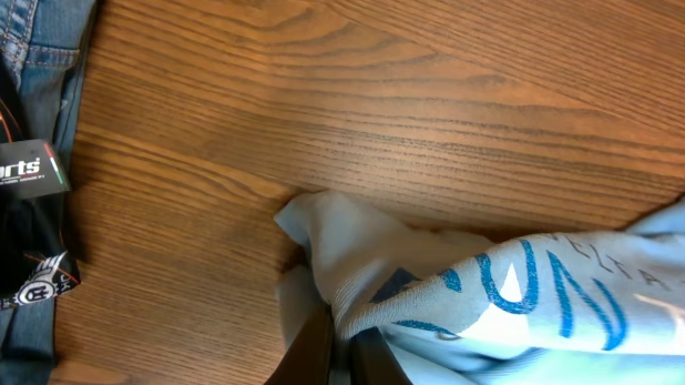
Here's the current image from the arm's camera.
The spot at (79,119) appears at a camera distance of 9 inches.
Looking through the camera, the spot at (181,214) is about 10 inches away.
The vector from the spot at (665,183) to the spot at (489,78) has a length of 7 inches.
From the viewpoint of this photo, the spot at (368,138) is 10 inches away.
The distance separating the spot at (128,257) and the spot at (79,119) is roughly 4 inches.
The spot at (486,245) is at a depth of 10 inches.
